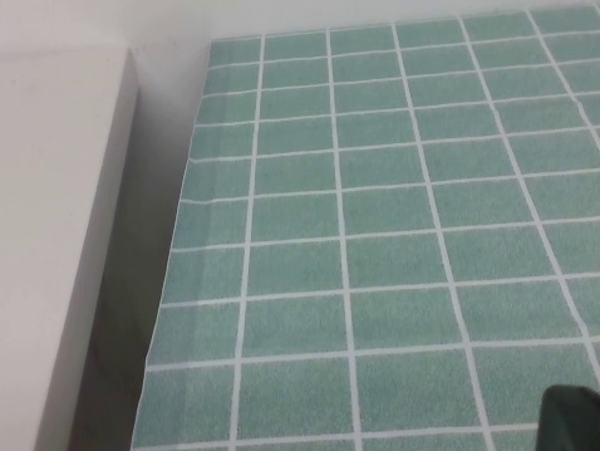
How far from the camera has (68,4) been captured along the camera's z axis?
0.539 metres

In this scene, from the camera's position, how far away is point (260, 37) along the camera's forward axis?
56.2 cm

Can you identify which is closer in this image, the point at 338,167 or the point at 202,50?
the point at 338,167

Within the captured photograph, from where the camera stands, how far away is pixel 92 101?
0.502 meters

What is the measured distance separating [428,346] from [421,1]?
31.3cm

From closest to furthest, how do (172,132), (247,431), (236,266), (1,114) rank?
1. (247,431)
2. (236,266)
3. (1,114)
4. (172,132)

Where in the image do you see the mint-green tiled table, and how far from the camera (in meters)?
[403, 189], 0.413 meters

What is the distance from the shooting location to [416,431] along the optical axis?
287mm

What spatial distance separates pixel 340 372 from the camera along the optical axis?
31.5cm

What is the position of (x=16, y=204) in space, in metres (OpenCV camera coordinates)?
(-0.151, -0.011, 0.413)

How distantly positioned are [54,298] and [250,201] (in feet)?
0.390

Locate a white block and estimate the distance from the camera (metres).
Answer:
[3,253], 0.380 metres

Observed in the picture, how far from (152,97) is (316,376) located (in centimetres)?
33.6

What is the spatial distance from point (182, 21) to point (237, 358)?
1.007 feet

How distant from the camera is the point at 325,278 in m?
0.363

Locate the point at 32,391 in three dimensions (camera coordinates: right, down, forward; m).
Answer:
(-0.107, 0.066, 0.306)

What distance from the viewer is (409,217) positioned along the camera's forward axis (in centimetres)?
39.1

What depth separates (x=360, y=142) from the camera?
454 mm

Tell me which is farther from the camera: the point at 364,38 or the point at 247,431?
the point at 364,38
